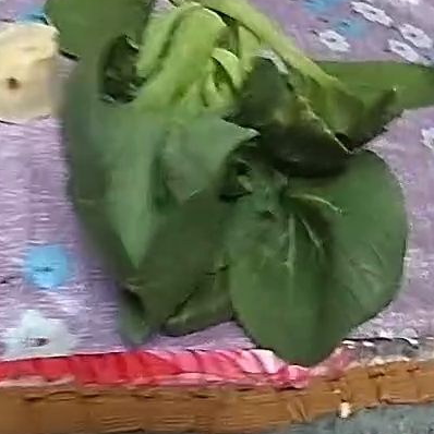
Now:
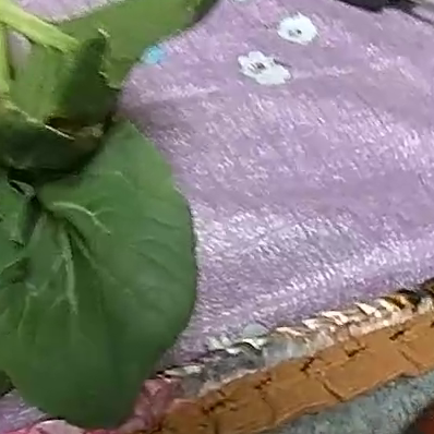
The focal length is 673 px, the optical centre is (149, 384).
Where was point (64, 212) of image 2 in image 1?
[310, 202]
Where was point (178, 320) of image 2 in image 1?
[379, 306]
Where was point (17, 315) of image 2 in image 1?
[254, 265]
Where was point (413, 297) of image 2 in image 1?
out of view
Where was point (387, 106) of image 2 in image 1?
out of view
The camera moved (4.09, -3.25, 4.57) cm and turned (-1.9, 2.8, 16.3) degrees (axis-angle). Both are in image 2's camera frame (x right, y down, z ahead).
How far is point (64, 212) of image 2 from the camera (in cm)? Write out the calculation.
Match in image 1: (310, 202)
Lens distortion: too large to triangulate
Estimated depth ≈ 14.7 cm
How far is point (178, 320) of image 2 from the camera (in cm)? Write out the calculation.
Match in image 1: (379, 306)
Lens distortion: too large to triangulate
Estimated depth ≈ 13.6 cm
